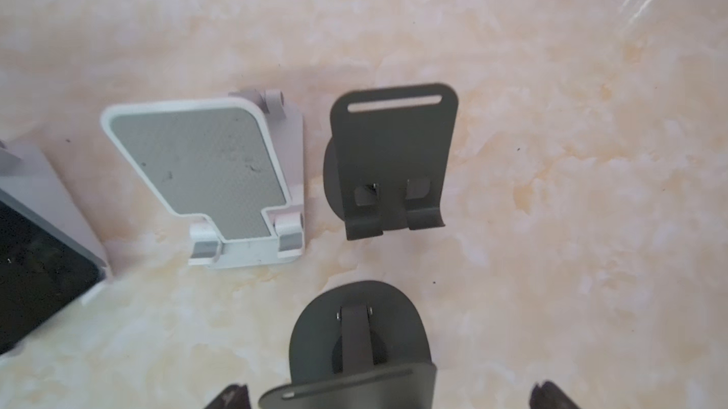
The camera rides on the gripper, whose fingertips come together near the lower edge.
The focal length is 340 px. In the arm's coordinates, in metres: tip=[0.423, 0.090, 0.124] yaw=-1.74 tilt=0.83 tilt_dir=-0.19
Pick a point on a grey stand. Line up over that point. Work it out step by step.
Grey stand: pixel (355, 397)
Spot straight below the gripper: (388, 395)
Error right in the picture ≈ -0.011 m
Error up in the picture ≈ -0.001 m
Picture right, in the arm's axes = (cos(yaw), sin(yaw)) = (cos(-1.74), sin(-1.74)) = (-0.168, -0.986)
Picture up, in the arm's axes = (-sin(yaw), cos(yaw)) = (0.986, -0.168)
Move = error right × picture right + error up × picture up = -0.011 × (-0.168, -0.986) + (-0.001) × (0.986, -0.168) = (0.001, 0.011) m
Goal = tip + move = (0.423, 0.090) + (0.001, 0.011) = (0.424, 0.101) m
Length of the move = √(0.001² + 0.011²) = 0.011 m
Lined up to begin with (within 0.02 m)? 0.011 < 0.02, so yes
